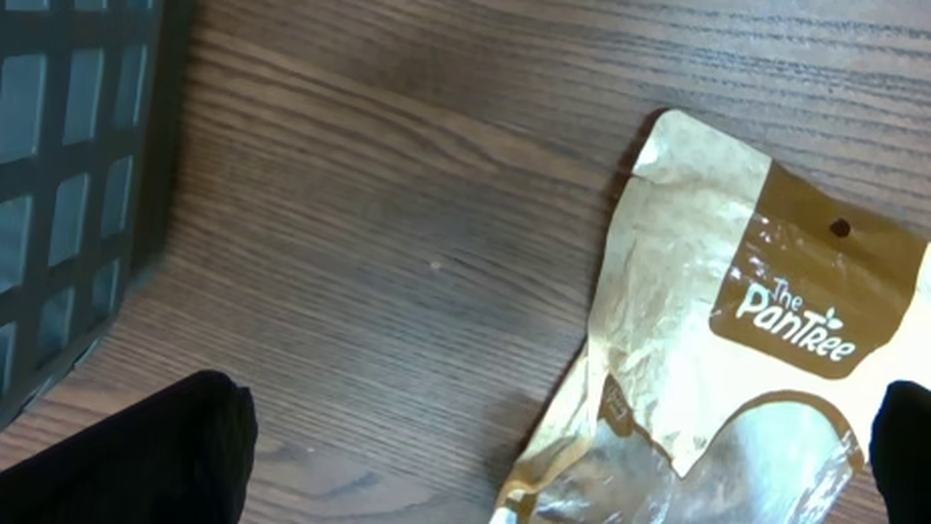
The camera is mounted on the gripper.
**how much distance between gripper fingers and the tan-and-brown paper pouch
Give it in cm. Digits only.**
15.3

